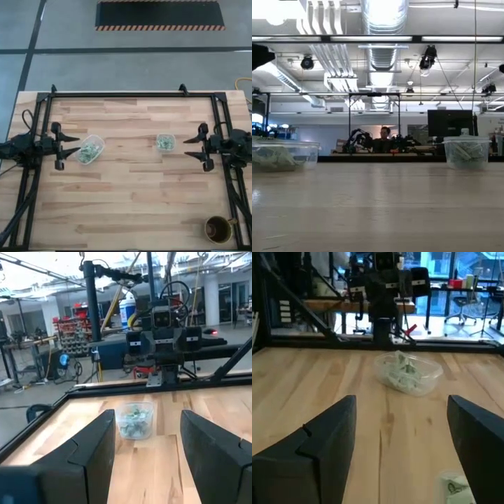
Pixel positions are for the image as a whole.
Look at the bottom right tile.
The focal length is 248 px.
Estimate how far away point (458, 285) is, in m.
3.60
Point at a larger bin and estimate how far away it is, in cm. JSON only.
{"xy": [406, 373], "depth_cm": 51.9}
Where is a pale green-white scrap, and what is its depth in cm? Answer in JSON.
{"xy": [454, 485], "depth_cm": 28.8}
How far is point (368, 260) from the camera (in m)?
0.57
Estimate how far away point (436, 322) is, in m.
3.77
